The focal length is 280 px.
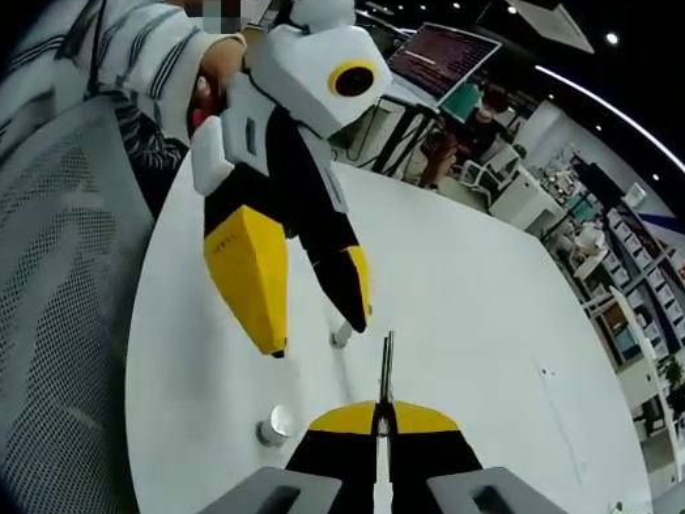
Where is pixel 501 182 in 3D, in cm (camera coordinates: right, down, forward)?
(197.0, -98.8, 300.2)

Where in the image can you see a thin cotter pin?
(387, 362)

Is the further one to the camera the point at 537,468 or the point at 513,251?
the point at 513,251

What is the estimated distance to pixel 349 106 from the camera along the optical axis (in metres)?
0.150

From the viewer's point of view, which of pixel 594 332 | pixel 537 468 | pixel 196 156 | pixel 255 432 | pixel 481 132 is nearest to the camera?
pixel 196 156

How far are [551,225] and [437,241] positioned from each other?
3644 mm

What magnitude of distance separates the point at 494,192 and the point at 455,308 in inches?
134.26

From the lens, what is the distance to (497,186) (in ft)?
10.043

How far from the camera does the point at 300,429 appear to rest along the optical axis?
191 millimetres

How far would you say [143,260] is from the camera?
249mm

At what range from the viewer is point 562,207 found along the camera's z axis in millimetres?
2948

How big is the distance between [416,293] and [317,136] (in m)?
0.259

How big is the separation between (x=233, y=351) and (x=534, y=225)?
3935 mm

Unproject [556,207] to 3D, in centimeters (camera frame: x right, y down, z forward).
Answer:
(274.7, -72.4, 278.8)

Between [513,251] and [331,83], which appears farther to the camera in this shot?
[513,251]

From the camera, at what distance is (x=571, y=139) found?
369.9cm

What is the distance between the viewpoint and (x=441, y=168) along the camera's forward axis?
6.715ft

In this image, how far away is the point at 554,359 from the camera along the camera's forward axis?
16.02 inches
